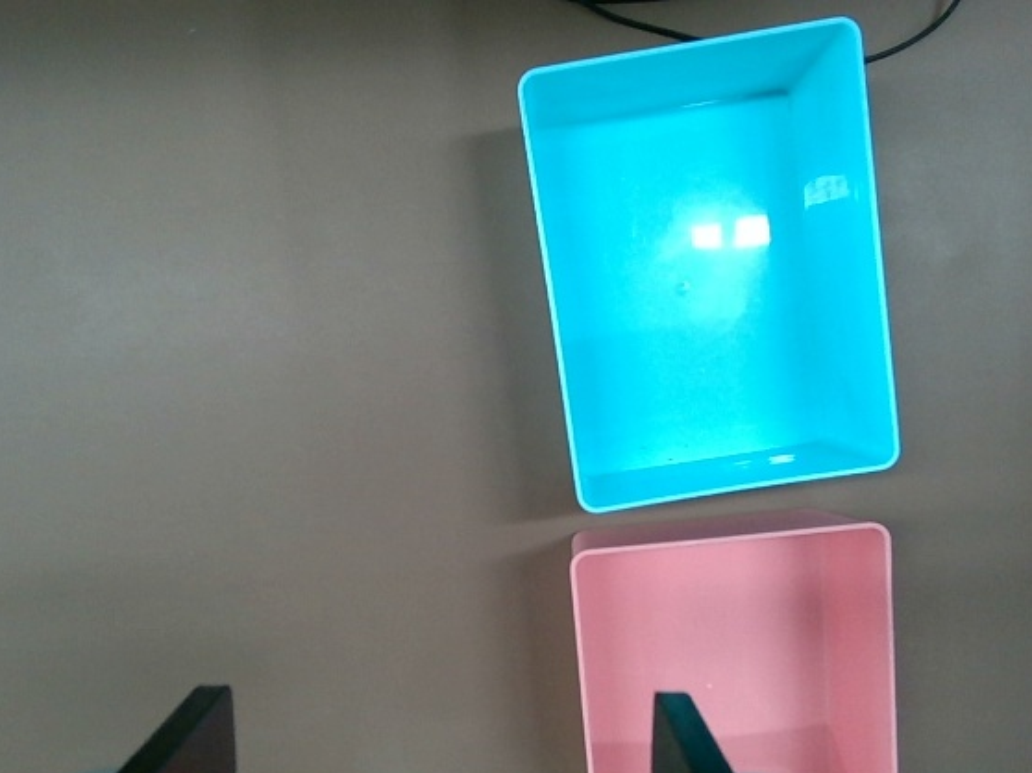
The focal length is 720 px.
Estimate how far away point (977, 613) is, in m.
0.638
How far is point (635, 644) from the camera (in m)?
0.648
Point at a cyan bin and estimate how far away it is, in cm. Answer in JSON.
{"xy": [707, 259], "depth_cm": 61.0}
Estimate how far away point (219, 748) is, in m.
0.143
